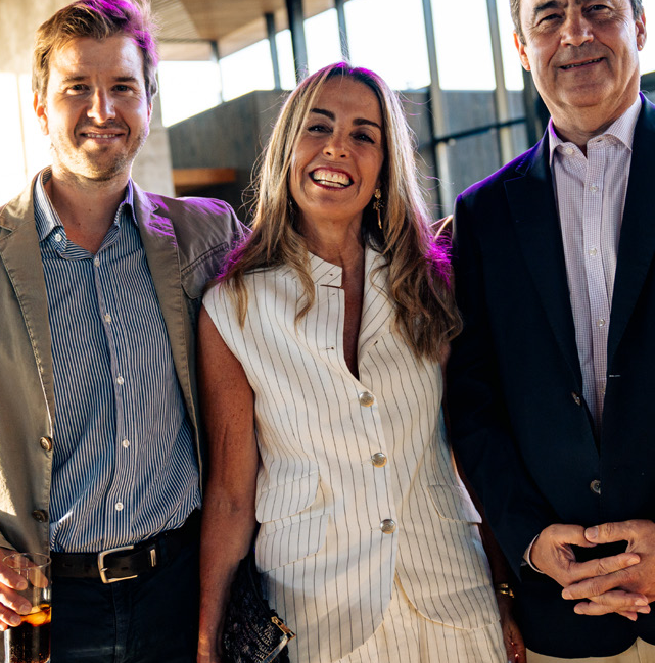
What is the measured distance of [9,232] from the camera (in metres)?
2.10

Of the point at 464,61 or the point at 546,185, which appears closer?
the point at 546,185

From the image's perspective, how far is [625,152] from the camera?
199 centimetres

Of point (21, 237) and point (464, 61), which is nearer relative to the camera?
point (21, 237)

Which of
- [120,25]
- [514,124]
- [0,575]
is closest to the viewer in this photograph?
[0,575]

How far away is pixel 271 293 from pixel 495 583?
75cm

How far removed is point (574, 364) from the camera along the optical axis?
1927mm

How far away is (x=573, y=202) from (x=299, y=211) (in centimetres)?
56

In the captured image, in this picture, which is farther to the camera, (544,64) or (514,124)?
(514,124)

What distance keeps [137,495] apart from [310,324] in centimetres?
47

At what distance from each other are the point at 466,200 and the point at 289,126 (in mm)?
405

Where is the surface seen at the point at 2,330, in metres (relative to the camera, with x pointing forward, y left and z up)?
(2.04, 0.64, 0.00)

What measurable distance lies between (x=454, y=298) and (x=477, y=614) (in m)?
0.62

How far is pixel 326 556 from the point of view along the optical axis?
1972 mm

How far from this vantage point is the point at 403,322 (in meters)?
2.05

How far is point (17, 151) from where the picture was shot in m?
12.0

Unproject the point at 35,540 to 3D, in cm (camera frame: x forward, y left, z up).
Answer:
(198, 55, -40)

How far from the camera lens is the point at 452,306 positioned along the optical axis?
2.08 meters

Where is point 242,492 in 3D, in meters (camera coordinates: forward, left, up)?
(2.05, 0.17, -0.32)

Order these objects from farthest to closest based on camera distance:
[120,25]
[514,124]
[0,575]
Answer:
[514,124]
[120,25]
[0,575]

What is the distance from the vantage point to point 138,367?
209 cm

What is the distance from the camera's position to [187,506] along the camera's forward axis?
6.95 ft

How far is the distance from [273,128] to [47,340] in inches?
25.2
